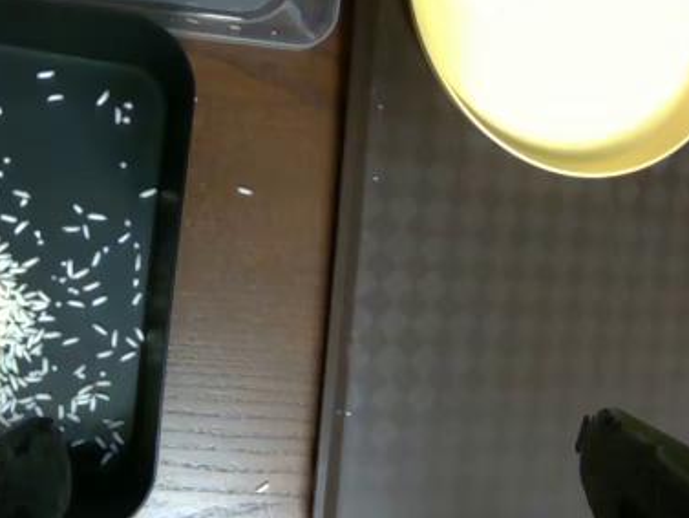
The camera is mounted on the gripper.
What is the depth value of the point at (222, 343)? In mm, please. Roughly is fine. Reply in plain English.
Its depth is about 258 millimeters.

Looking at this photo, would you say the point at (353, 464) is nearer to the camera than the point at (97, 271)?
no

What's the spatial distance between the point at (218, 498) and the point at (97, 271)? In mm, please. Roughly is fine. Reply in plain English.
~113 millimeters

